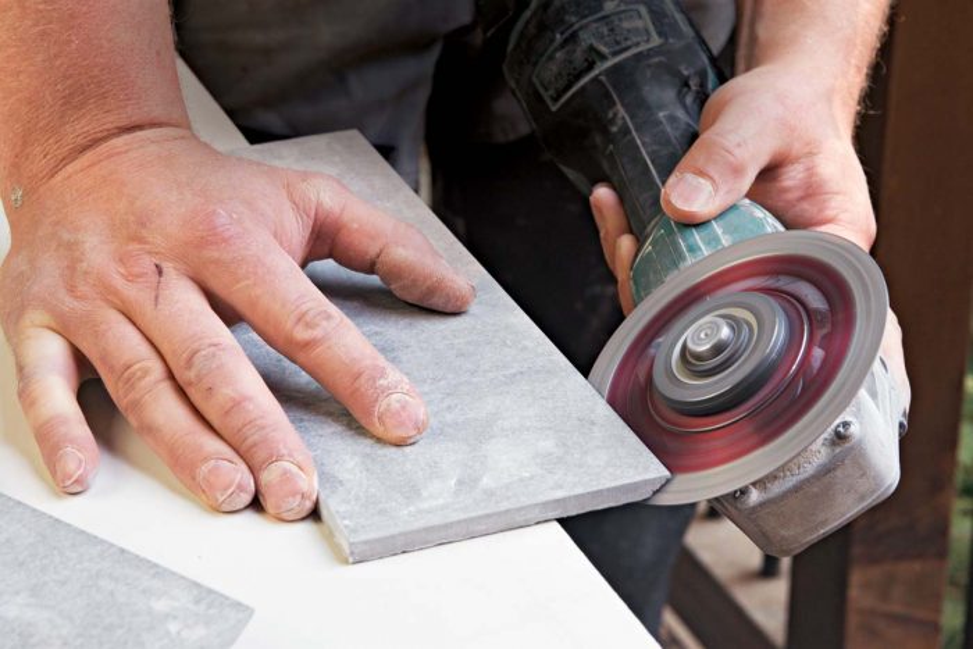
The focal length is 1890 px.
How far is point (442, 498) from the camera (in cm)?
67.8
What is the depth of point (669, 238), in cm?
79.5
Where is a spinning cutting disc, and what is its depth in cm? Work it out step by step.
Location: (745, 359)
Edges: (642, 439), (870, 259)
Size in the image = √((870 - 642)² + (439 - 259)²) = 290 px
Physical size ≈ 11.2 cm
Depth = focal length × physical size / size in the image = 1890 × 11.2 / 290 = 73.0 cm
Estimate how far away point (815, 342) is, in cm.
71.9
